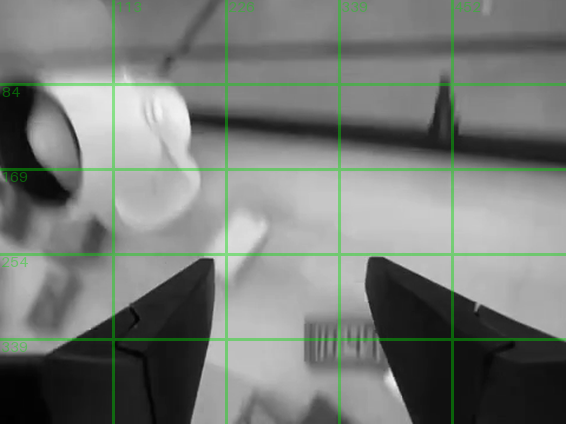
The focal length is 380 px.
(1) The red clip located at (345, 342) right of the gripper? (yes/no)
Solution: yes
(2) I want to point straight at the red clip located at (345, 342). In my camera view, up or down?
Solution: down
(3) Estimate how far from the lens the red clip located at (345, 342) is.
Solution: 29 centimetres
